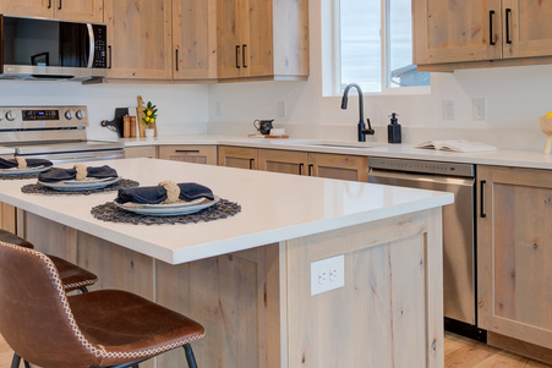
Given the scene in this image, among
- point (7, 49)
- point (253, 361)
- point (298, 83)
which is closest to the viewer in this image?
point (253, 361)

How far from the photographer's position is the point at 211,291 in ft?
5.22

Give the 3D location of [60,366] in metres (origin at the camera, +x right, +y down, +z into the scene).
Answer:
(-0.44, 0.37, 1.23)

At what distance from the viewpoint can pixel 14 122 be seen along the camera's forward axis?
408 centimetres

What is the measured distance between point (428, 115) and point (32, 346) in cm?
304

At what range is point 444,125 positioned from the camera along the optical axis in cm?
372

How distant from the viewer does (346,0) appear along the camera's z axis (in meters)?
4.33

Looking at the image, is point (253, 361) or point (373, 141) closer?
point (253, 361)

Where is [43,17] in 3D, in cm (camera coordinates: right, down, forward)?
(-163, -116, 395)

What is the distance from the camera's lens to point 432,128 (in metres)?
3.78

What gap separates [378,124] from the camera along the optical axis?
4.09 meters

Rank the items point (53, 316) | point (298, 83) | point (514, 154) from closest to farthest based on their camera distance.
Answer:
point (53, 316)
point (514, 154)
point (298, 83)

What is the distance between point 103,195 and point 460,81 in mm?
2498

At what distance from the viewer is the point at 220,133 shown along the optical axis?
17.2 ft

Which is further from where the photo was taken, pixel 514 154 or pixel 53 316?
pixel 514 154

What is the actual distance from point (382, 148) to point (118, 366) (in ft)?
7.94

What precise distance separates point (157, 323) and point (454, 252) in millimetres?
1991

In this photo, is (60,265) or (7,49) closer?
(60,265)

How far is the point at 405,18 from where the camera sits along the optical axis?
3.98m

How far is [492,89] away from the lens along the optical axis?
11.4 feet

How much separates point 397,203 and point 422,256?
0.25 metres

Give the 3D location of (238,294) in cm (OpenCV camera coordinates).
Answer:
(-10, 26, 150)

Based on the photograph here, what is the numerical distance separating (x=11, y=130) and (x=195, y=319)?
9.87 feet
